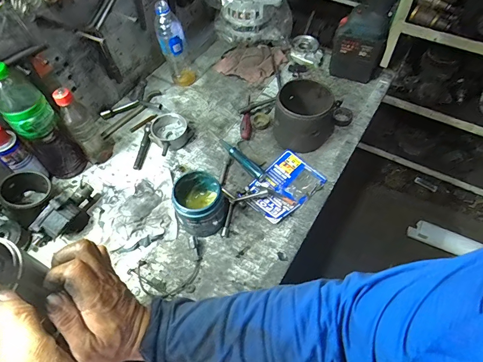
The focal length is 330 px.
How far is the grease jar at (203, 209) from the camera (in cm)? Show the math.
Edges: (200, 170), (200, 237)
Real size parallel to the image plane: about 12.8 cm
Size in the image = 237 - 170 = 67 px
Distance = focal length * real size / size in the image = 330 * 12.8 / 67 = 63.0 cm
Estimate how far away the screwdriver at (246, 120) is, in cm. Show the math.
Edges: (248, 95), (248, 140)
Real size parallel to the image plane: about 10.9 cm
Size in the image = 140 - 95 = 45 px
Distance = focal length * real size / size in the image = 330 * 10.9 / 45 = 79.9 cm
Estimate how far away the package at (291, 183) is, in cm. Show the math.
Edges: (257, 211), (307, 164)
Real size parallel to the image plane: about 14.8 cm
Size in the image = sqrt((307 - 257)^2 + (211 - 164)^2) = 69 px
Distance = focal length * real size / size in the image = 330 * 14.8 / 69 = 70.8 cm
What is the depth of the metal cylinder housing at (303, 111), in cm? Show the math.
Edges: (302, 78), (302, 153)
Real size parallel to the image plane: about 16.7 cm
Size in the image = 153 - 78 = 75 px
Distance = focal length * real size / size in the image = 330 * 16.7 / 75 = 73.5 cm
